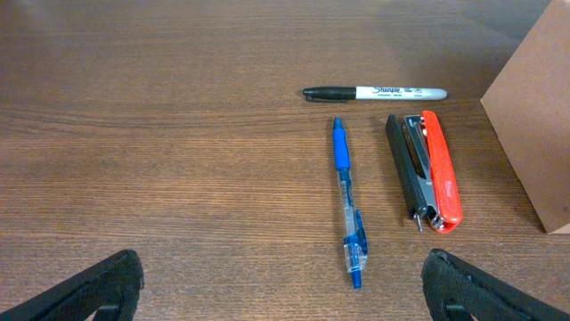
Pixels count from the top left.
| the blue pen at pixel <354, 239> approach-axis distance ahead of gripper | 9cm |
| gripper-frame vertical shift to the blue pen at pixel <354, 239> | Down 6cm |
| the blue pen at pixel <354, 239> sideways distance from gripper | Right 5cm |
